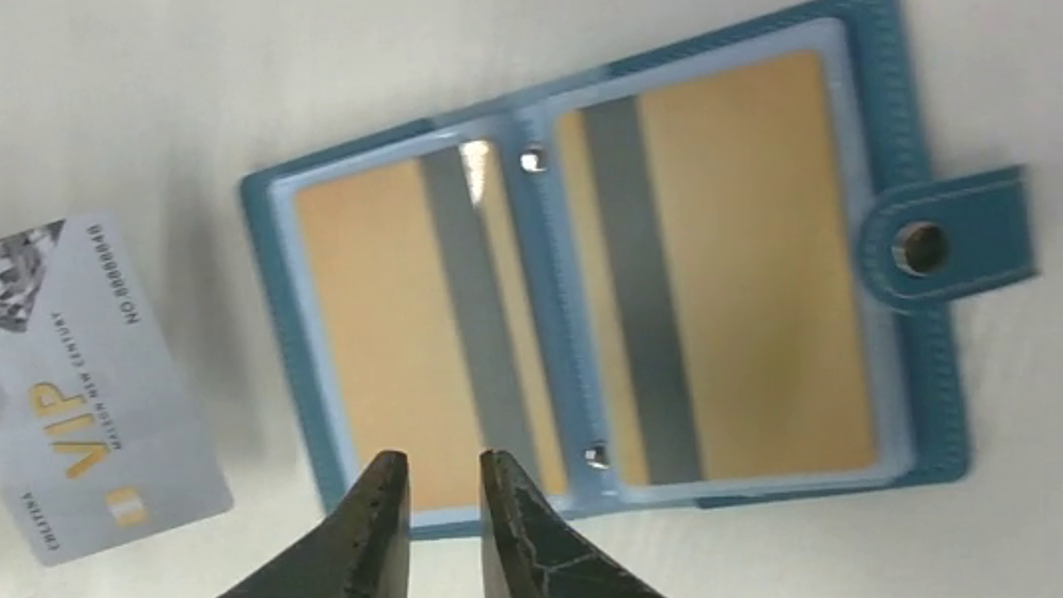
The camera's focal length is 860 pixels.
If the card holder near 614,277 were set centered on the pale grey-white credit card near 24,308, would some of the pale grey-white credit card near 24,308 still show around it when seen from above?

No.

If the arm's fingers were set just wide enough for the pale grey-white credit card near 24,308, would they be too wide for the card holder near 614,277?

No.

